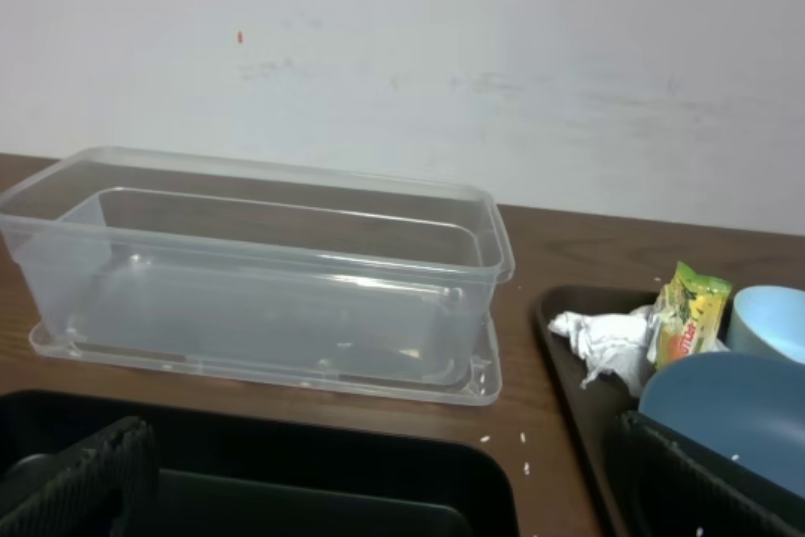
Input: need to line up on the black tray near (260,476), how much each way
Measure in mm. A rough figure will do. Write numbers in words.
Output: left by sixty-three millimetres, then down by one hundred forty-three millimetres
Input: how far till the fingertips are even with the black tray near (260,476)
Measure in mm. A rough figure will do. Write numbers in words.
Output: one hundred fourteen millimetres
